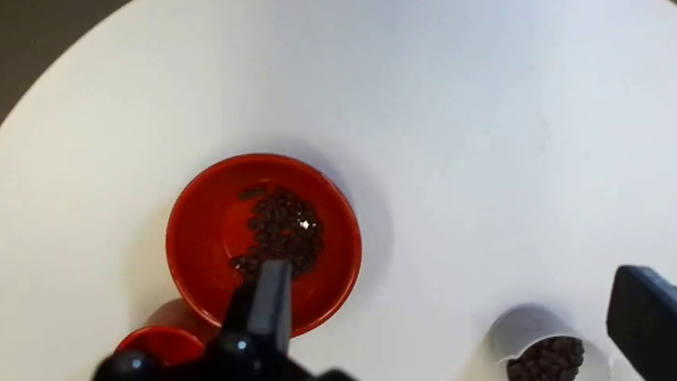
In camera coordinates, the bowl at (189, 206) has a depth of 49.9 centimeters.
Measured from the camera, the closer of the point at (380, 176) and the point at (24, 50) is the point at (380, 176).
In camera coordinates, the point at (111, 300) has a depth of 56.8 centimeters.
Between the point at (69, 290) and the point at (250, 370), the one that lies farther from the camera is the point at (69, 290).
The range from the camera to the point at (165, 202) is 54.9 centimeters.
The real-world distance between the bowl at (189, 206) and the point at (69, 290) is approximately 17.4 centimeters.
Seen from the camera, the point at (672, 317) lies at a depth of 13.2 centimeters.
